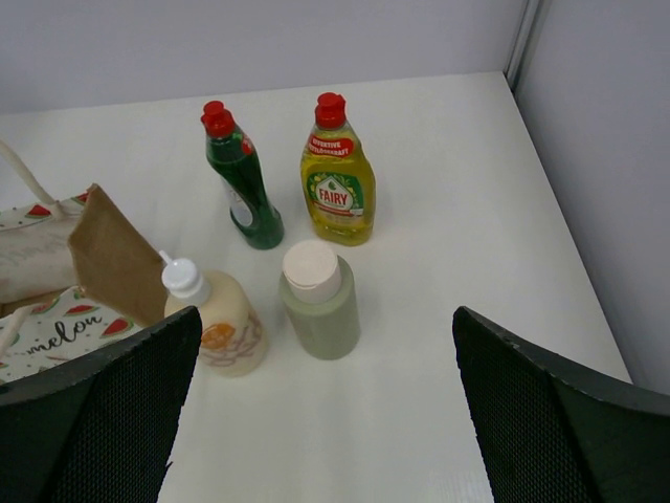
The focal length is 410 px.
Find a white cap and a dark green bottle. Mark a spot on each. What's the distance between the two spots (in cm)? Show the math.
White cap: at (310, 267), depth ≈ 33.9 cm
Dark green bottle: at (231, 152), depth ≈ 41.5 cm
Offset in the image plane ≈ 14.2 cm
Depth offset = 41.5 − 33.9 = 7.6 cm
Straight-line distance = √(offset in the image plane² + depth offset²) = √(14.2² + 7.6²) = 16.1 cm
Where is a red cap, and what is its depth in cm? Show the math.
Location: (329, 112)
Edge pixels: (330, 92), (330, 128)
Size in pixels = 128 − 92 = 36 px
Physical size ≈ 3.2 cm
Distance = focal length × physical size ÷ size in pixels = 410 × 3.2 ÷ 36 = 36.4 cm
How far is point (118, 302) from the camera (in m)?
0.40
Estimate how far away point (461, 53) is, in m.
0.70
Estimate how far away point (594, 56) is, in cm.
49.6
